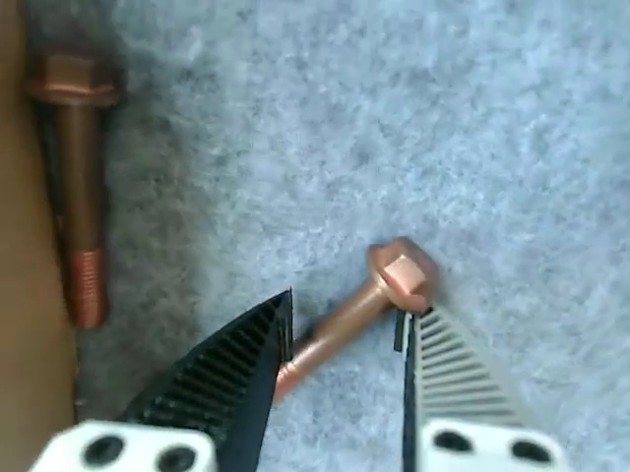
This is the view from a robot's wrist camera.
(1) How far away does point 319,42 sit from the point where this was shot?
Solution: 9.5 centimetres.
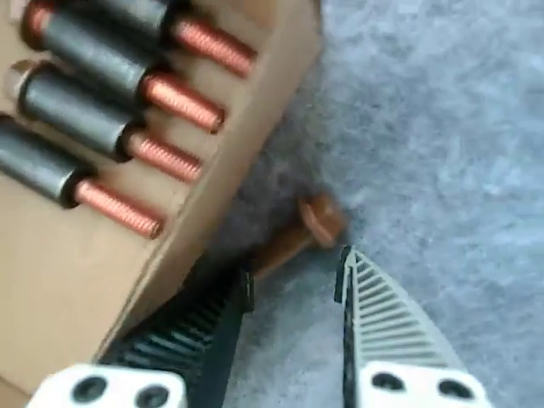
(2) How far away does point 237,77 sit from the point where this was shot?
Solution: 12.2 centimetres.
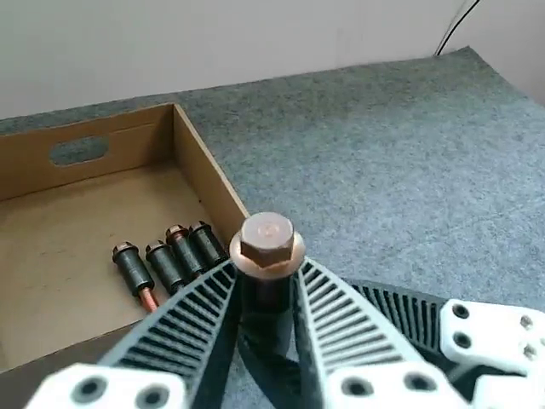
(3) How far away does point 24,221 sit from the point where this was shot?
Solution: 31.6 centimetres.
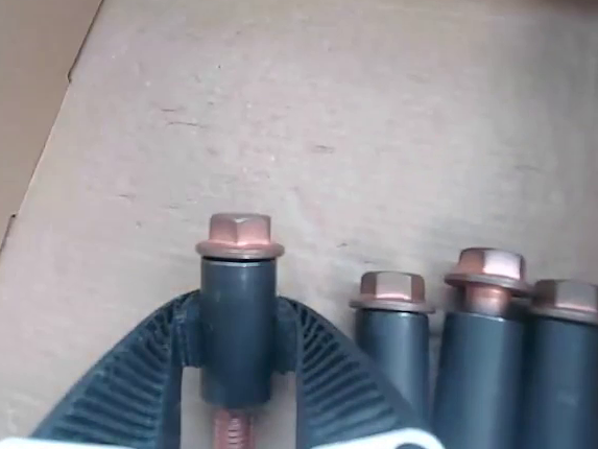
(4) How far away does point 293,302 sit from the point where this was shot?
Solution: 11.9 centimetres.
